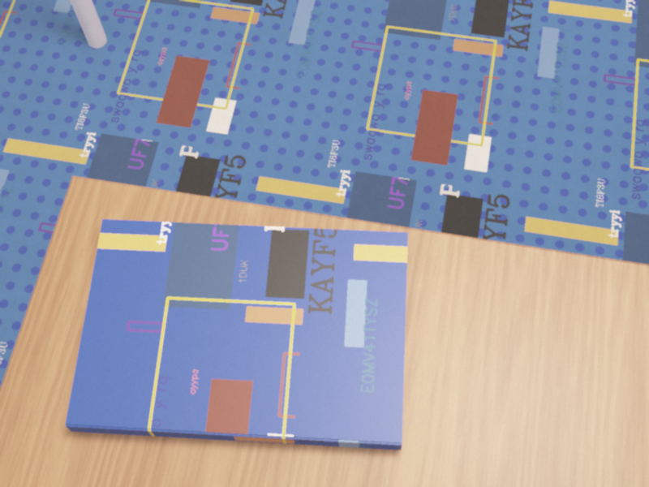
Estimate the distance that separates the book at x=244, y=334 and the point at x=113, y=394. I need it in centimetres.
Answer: 7.3 cm
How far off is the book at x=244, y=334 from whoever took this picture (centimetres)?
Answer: 48.6 cm
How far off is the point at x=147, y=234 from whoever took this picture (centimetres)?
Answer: 51.2 cm
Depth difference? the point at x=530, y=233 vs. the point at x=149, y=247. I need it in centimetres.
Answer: 72.4 cm
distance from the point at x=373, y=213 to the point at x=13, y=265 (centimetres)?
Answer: 48.6 cm
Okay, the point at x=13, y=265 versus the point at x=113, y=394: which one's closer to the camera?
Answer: The point at x=113, y=394
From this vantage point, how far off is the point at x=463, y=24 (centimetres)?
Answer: 137.9 cm
